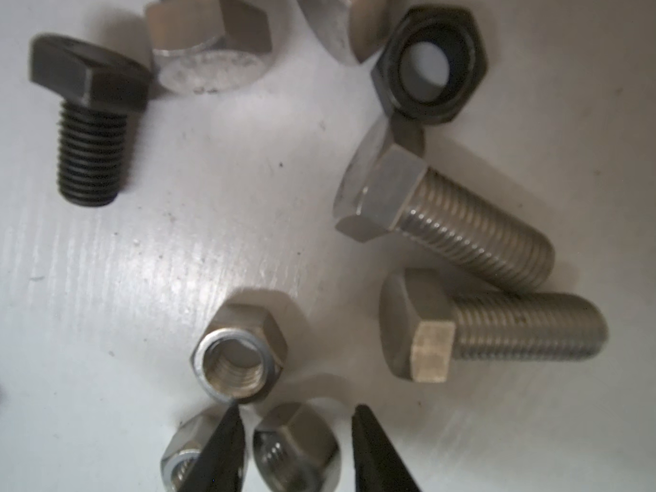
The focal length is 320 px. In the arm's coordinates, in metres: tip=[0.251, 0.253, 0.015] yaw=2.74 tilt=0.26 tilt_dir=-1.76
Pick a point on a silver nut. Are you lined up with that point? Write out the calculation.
Silver nut: pixel (297, 458)
Going straight down, the gripper lands at: (292, 429)
Error right in the picture ≈ 0.002 m
Error up in the picture ≈ -0.005 m
Picture right, in the arm's axes = (cos(yaw), sin(yaw)) = (cos(2.74), sin(2.74)) = (-0.920, 0.391)
Picture up, in the arm's axes = (-sin(yaw), cos(yaw)) = (-0.391, -0.920)
Move = error right * picture right + error up * picture up = 0.002 * (-0.920, 0.391) + (-0.005) * (-0.391, -0.920) = (0.000, 0.005) m
New position = tip + move = (0.251, 0.253) + (0.000, 0.005) = (0.251, 0.258) m
Distance to move = sqrt(0.000^2 + 0.005^2) = 0.005 m
Lined up (within 0.02 m)? 0.005 < 0.02, so yes
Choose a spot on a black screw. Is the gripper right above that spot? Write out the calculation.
Black screw: pixel (91, 116)
Going straight down, the gripper lands at: (292, 429)
Error right in the picture ≈ -0.045 m
Error up in the picture ≈ 0.081 m
Picture right, in the arm's axes = (cos(yaw), sin(yaw)) = (cos(2.74), sin(2.74)) = (-0.920, 0.391)
Picture up, in the arm's axes = (-sin(yaw), cos(yaw)) = (-0.391, -0.920)
Move = error right * picture right + error up * picture up = -0.045 * (-0.920, 0.391) + 0.081 * (-0.391, -0.920) = (0.010, -0.092) m
New position = tip + move = (0.251, 0.253) + (0.010, -0.092) = (0.261, 0.161) m
Distance to move = sqrt(0.010^2 + (-0.092)^2) = 0.093 m
Lined up (within 0.02 m)? 0.093 >= 0.02, so no
